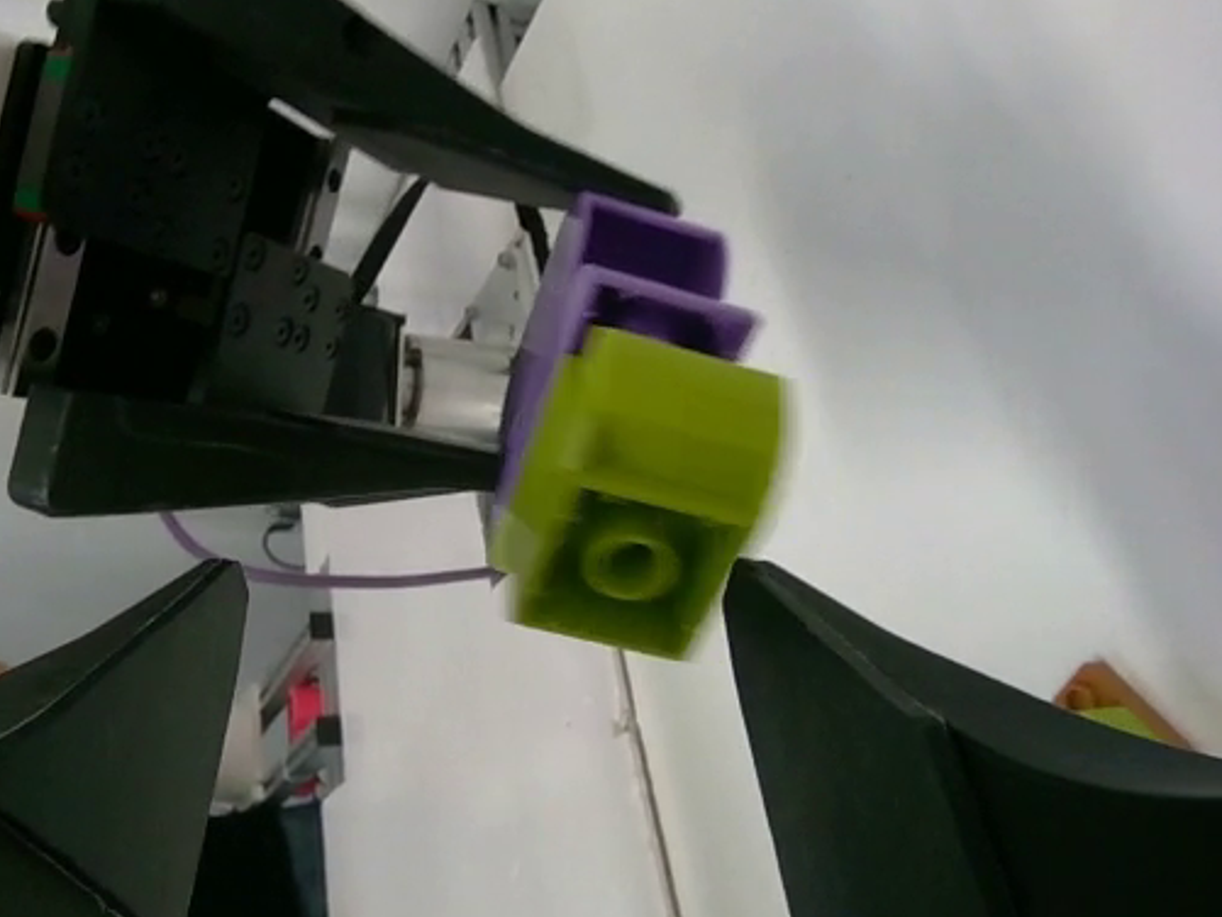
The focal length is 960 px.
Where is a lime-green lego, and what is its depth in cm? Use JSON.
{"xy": [650, 462], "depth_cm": 14.1}
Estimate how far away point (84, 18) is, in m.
0.159
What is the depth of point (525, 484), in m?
0.156
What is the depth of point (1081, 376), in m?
0.282
